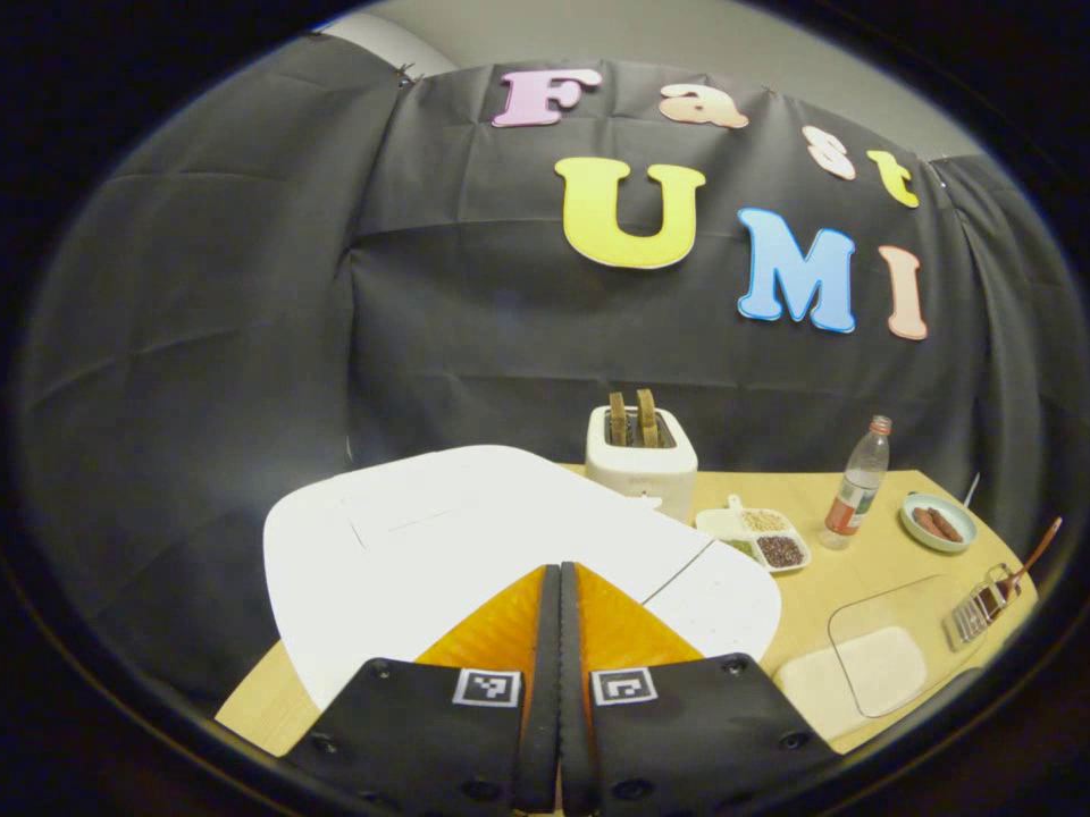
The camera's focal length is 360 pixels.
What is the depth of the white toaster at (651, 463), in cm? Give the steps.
Actual span ≈ 13.4 cm
Edge pixels: (585, 456), (696, 469)
Apparent span = √((696 - 585)² + (469 - 456)²) = 112 px
Depth = focal length × actual span / apparent span = 360 × 13.4 / 112 = 43.1 cm
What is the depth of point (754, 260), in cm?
66.2
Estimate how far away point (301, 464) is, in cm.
70.8
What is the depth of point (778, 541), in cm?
44.6
